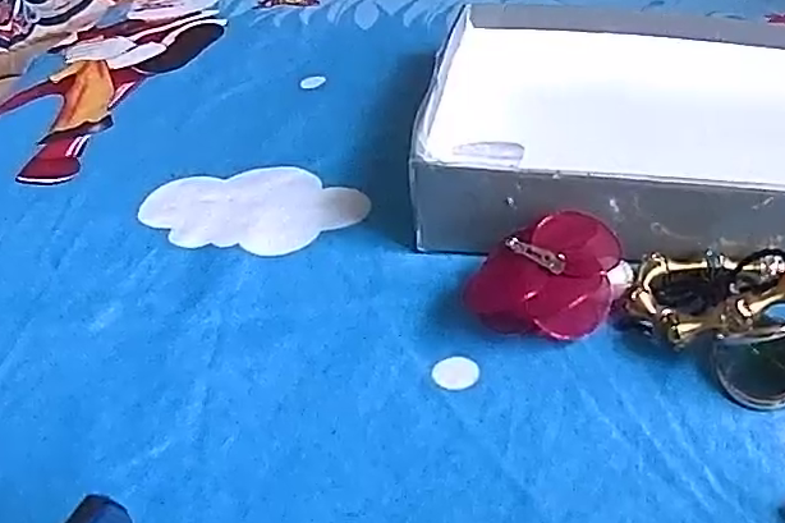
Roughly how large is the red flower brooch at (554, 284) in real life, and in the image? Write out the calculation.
True size ≈ 3.6 cm
Opposite edges: (508, 238), (597, 327)
Apparent size = √((597 − 508)² + (327 − 238)²) = 126 px
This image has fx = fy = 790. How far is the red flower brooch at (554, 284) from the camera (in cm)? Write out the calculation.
Depth = focal length × true size / apparent size = 790 × 3.6 / 126 = 22.6 cm
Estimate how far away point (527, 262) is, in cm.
22.1
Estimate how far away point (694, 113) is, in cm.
34.1
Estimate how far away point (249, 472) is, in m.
0.188
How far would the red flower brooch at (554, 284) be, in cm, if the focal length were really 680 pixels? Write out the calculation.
Depth = focal length × true size / apparent size = 680 × 3.6 / 126 = 19.4 cm
